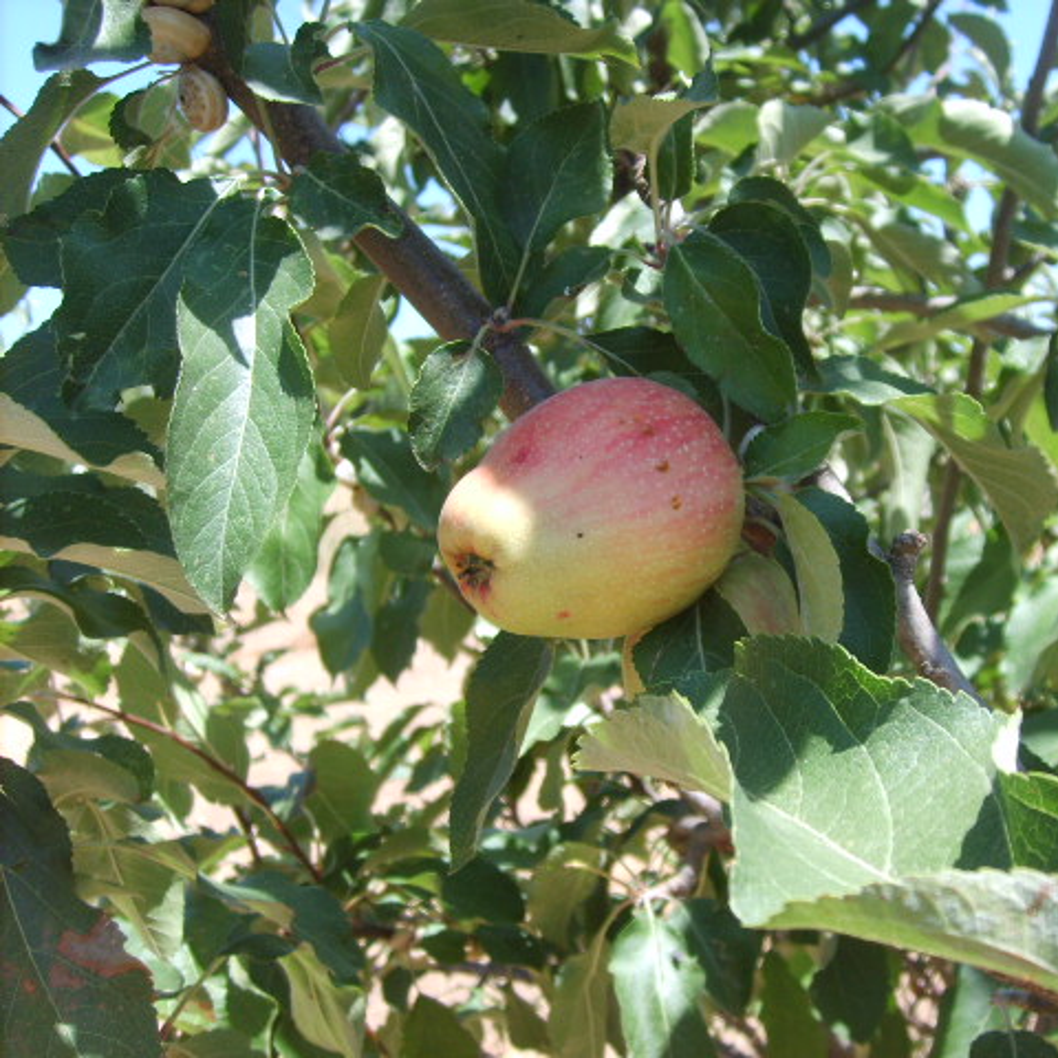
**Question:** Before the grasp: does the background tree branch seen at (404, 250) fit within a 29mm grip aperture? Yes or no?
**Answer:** yes

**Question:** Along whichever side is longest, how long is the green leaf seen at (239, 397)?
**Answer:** Looks like 87mm.

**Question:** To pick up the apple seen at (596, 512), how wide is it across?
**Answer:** Approximately 57mm.

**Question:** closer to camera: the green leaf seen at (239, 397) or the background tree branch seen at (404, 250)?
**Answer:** The green leaf sits closer.

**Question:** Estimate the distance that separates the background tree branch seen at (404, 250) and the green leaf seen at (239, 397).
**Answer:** About 87mm apart.

